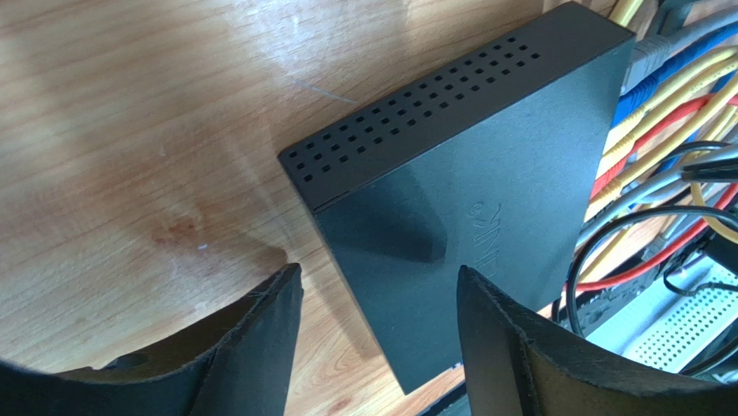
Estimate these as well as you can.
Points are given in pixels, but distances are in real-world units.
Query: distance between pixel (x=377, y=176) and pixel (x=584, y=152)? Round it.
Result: They're about 8 cm apart.
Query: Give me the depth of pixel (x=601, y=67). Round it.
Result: Around 12 cm.
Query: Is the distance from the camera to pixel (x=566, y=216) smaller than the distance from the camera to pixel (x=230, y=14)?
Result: no
